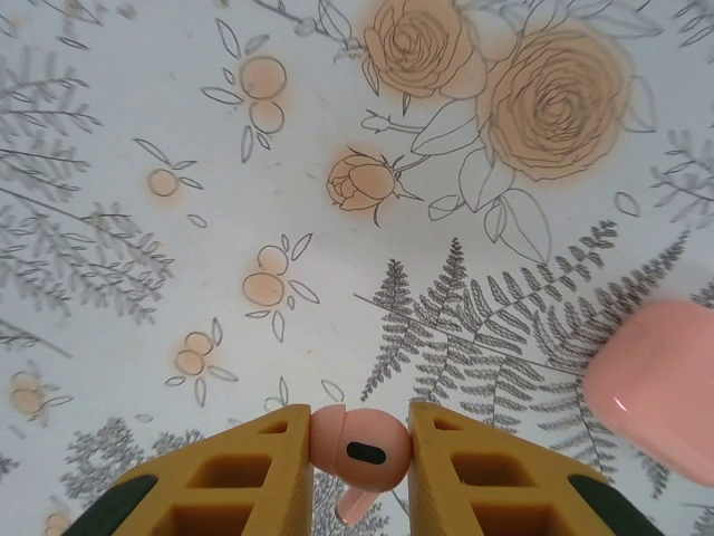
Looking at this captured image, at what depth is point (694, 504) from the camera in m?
0.155

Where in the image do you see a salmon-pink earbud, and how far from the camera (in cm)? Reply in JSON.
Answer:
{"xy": [363, 444], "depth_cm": 8.3}

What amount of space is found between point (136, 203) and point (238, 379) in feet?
0.210

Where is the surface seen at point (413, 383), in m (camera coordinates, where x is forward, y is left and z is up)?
(0.145, -0.018, -0.038)

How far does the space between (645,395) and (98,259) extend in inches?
6.55

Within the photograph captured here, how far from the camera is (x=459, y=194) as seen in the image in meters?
0.127

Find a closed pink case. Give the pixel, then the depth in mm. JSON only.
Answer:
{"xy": [657, 392], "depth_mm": 120}

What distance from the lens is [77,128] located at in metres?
0.126

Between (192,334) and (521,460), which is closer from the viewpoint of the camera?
(521,460)

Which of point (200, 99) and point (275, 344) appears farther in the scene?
point (275, 344)

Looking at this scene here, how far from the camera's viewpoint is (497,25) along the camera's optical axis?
11.5 centimetres

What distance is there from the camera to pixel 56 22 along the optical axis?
11.8 cm

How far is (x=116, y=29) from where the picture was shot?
11.8 cm

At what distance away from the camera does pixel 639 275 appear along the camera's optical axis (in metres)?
0.132

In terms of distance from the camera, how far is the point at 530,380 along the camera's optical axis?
0.143 meters

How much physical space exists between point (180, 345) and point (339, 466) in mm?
82

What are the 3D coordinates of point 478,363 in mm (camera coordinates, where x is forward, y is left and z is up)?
(142, -39, -31)

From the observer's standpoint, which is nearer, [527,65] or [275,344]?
[527,65]

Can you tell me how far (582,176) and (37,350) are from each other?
0.594 ft
